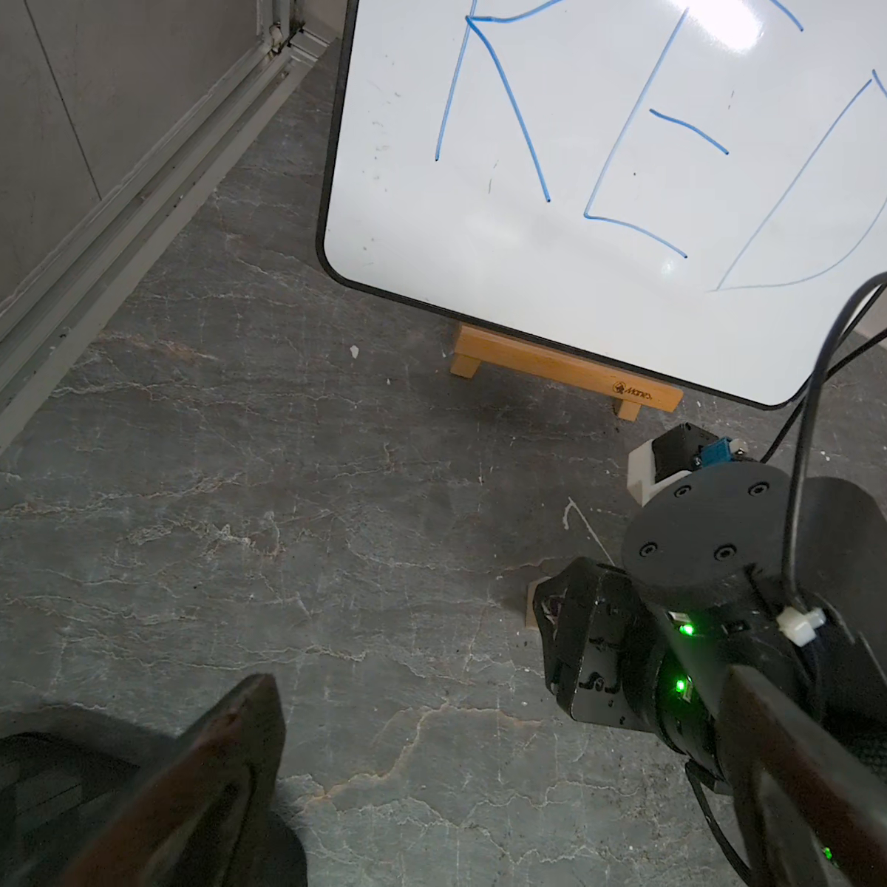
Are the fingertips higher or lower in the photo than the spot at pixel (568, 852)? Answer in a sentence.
In the photo, the fingertips appear higher than the spot at pixel (568, 852).

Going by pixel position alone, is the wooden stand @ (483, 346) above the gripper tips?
Yes.

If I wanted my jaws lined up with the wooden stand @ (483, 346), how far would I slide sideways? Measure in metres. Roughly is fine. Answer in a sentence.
The sideways correction needed to align the end effector with the wooden stand @ (483, 346) is 0.01 m left.

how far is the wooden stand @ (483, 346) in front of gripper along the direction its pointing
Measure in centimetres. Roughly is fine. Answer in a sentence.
Depth-wise, along the approach, the wooden stand @ (483, 346) lies in front of the fingers by 28 cm.

